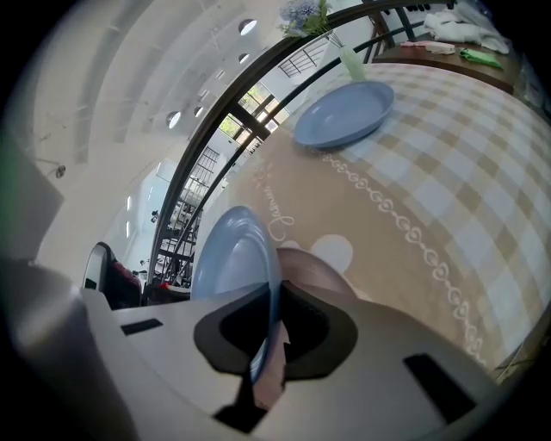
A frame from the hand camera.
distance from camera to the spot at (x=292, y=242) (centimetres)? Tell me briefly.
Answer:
Estimated at 22.7 centimetres.
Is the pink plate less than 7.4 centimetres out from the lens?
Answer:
No
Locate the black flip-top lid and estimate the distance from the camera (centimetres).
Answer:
No black flip-top lid in view, so I can't say.
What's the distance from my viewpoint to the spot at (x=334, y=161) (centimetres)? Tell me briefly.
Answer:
22.6 centimetres.
